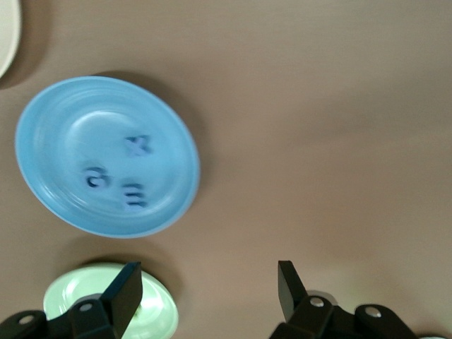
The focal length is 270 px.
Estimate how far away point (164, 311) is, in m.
0.43
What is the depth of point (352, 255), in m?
0.41
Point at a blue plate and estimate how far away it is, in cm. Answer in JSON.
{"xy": [107, 155], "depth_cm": 32.2}
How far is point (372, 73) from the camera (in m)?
0.29
